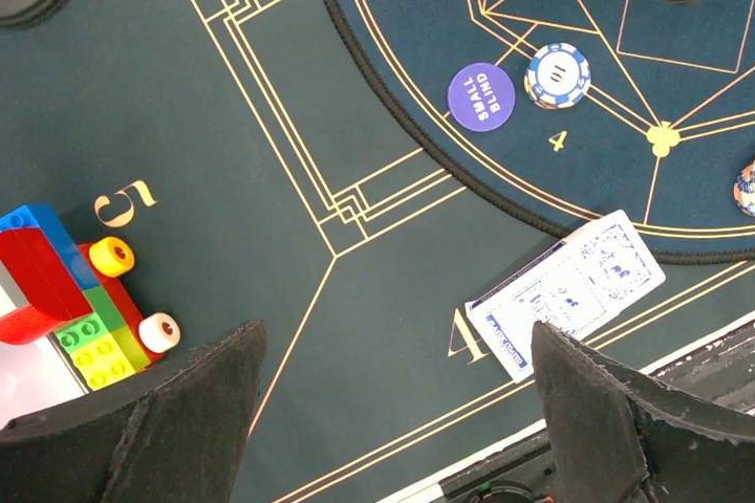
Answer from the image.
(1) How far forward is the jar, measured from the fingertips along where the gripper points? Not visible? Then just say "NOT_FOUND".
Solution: NOT_FOUND
